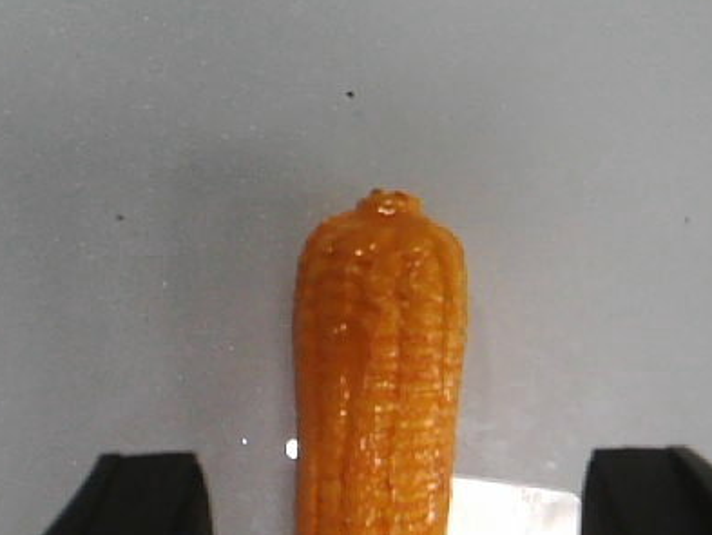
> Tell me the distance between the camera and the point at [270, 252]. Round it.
25 centimetres
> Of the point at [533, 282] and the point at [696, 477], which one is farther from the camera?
the point at [533, 282]
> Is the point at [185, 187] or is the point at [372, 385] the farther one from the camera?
the point at [185, 187]
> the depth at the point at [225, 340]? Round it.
25 centimetres
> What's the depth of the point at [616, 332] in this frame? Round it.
25 centimetres
